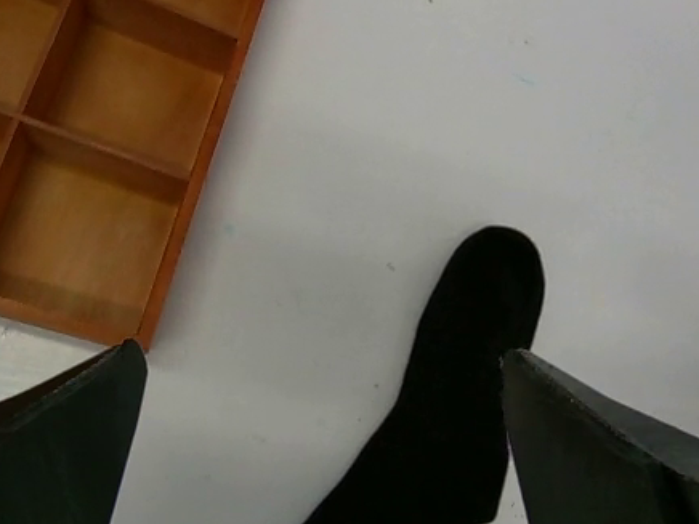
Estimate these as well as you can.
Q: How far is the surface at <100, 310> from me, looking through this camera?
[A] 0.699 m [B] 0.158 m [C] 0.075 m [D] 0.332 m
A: D
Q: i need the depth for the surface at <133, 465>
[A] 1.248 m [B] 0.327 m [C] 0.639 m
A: B
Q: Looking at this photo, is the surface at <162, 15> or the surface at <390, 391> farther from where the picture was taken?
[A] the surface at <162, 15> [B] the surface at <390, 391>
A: B
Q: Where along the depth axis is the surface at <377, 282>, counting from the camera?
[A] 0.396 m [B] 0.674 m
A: A
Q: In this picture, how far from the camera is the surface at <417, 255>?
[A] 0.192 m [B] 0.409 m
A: B
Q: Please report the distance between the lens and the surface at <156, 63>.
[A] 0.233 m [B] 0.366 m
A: B
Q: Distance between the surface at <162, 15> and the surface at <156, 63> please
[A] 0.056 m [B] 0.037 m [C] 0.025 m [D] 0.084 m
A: B
